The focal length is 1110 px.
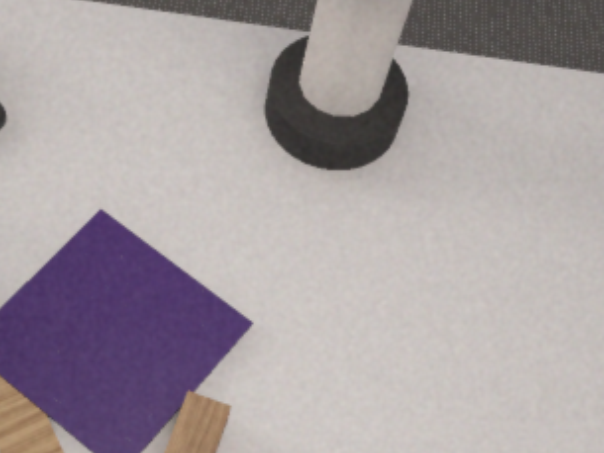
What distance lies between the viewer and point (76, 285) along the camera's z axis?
0.599 metres

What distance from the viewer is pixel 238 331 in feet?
1.969

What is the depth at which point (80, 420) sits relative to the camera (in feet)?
1.847

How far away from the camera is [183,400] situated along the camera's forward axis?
57.6cm

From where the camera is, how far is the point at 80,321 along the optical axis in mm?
590
